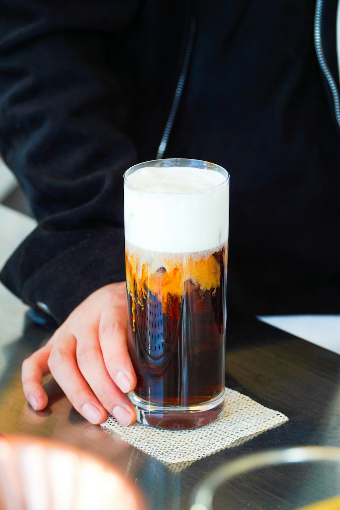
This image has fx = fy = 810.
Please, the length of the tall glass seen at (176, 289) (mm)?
151
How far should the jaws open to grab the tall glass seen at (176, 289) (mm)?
55
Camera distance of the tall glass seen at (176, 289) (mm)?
447
